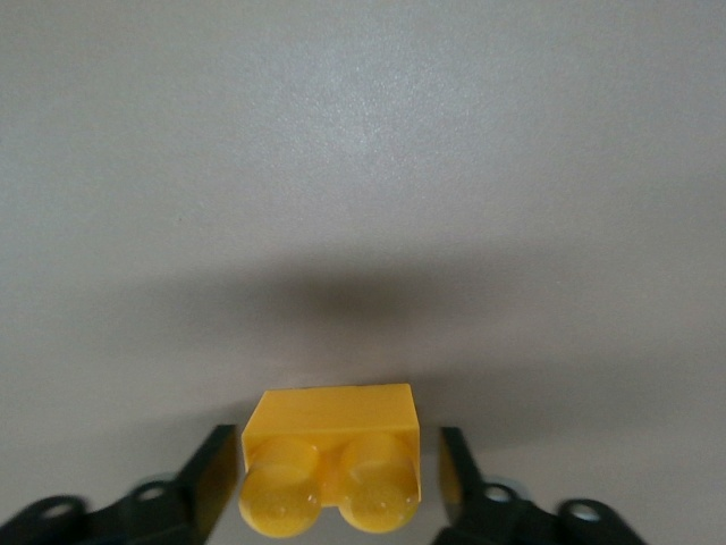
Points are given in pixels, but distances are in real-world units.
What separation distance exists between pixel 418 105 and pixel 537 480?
0.553 feet

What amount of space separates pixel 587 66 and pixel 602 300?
92 millimetres

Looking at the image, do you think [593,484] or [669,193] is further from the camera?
[593,484]

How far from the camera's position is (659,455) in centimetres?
19.3

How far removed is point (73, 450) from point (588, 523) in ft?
0.66

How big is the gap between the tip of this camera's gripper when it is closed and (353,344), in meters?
0.04

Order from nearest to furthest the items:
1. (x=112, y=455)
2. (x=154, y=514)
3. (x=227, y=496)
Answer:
(x=154, y=514), (x=227, y=496), (x=112, y=455)

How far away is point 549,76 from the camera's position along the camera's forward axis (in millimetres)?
166

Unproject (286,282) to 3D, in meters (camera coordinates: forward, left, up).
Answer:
(0.178, 0.032, -0.002)

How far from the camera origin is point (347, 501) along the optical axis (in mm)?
138

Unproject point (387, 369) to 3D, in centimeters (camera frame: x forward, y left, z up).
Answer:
(18.5, -0.9, -3.9)

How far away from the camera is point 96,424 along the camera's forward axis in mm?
188

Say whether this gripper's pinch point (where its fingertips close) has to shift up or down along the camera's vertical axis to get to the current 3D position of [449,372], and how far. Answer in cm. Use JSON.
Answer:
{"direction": "up", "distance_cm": 2.2}

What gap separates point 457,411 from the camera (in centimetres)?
18.9

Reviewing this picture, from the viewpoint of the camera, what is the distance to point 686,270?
179mm

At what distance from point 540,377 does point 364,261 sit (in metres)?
0.09

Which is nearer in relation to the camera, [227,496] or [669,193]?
[227,496]

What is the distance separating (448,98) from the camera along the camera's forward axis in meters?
0.17

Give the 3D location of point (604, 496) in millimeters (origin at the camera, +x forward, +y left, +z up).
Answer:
(196, -107, -99)

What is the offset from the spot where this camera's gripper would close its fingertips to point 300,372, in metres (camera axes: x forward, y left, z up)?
(0.020, 0.018, 0.022)

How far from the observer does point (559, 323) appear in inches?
7.18

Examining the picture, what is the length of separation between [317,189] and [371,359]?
0.239 ft

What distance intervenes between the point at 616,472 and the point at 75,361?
24.0cm

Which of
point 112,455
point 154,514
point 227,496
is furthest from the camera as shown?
point 112,455

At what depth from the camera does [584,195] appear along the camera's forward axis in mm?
174

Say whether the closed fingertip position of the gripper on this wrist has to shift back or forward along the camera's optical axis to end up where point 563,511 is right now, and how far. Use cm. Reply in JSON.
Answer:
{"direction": "back", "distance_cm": 6.2}

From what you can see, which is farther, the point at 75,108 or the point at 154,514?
the point at 75,108
